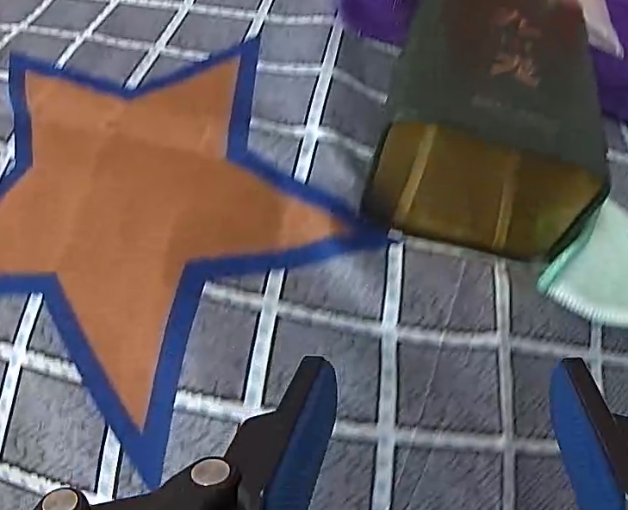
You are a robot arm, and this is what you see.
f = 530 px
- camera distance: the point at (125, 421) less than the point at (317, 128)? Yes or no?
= yes
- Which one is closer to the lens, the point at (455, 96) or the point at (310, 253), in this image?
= point at (455, 96)
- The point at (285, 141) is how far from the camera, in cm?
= 21.7
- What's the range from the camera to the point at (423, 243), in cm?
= 20.2
